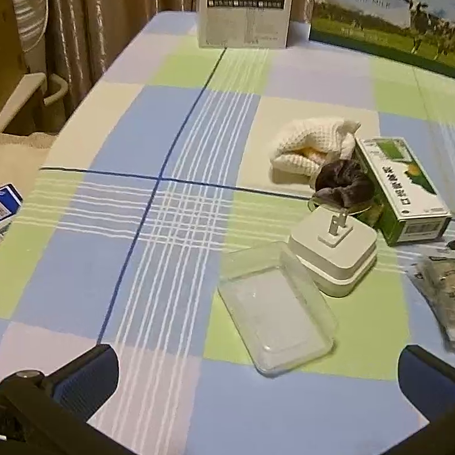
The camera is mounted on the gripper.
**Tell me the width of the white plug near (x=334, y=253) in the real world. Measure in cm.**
~6.3 cm.

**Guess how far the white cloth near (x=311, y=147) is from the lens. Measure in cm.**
~37.9 cm.

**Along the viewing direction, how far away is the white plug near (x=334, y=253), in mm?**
~311 mm.

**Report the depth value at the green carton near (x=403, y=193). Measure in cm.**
~35.6 cm.

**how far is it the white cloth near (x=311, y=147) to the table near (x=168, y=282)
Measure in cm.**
~17.5 cm.

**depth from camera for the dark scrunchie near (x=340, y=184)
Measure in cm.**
~35.8 cm.

